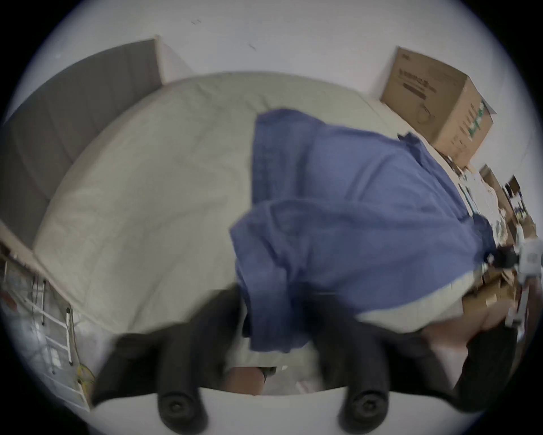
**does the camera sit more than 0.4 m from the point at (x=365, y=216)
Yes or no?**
No.

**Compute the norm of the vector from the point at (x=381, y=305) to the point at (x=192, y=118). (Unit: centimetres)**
47.1 cm.

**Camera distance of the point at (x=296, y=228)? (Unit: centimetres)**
17.2 cm.

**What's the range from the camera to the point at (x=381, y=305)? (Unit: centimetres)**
13.7 cm.

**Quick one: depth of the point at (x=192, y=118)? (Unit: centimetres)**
29.2 cm.

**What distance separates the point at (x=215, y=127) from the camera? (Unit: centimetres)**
26.8 cm.

